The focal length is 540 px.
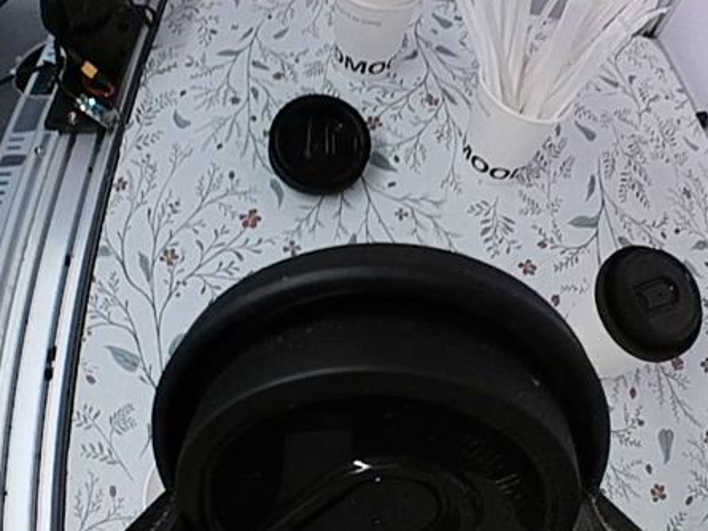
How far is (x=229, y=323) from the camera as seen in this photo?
0.282 ft

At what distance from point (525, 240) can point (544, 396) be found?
0.426 metres

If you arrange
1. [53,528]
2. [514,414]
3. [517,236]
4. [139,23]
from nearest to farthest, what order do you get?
[514,414] < [53,528] < [517,236] < [139,23]

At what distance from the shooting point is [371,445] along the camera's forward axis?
8.3cm

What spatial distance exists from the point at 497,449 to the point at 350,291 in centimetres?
3.4

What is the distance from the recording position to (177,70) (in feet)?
1.759

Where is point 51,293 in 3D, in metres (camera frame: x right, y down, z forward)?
(-0.253, 0.026, 0.406)

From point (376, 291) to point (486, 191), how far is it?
1.469 feet

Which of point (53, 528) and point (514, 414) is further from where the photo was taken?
point (53, 528)

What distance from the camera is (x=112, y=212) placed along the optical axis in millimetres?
448

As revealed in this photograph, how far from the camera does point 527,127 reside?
0.419 metres

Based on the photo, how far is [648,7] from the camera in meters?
0.344

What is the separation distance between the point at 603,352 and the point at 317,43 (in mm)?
442

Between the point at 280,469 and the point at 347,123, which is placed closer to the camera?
the point at 280,469

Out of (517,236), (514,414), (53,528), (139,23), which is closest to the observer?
(514,414)

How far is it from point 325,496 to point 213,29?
23.50 inches

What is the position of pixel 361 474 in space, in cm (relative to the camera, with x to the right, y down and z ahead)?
(0.1, 3.4, 8.3)

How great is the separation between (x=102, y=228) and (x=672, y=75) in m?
0.750

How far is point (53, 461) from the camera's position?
1.138 ft

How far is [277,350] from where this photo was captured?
3.18 inches

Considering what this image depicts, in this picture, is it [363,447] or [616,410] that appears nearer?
[363,447]

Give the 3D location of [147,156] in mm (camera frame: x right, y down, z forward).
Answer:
(-196, -101, 480)

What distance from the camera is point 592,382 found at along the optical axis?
3.43 inches
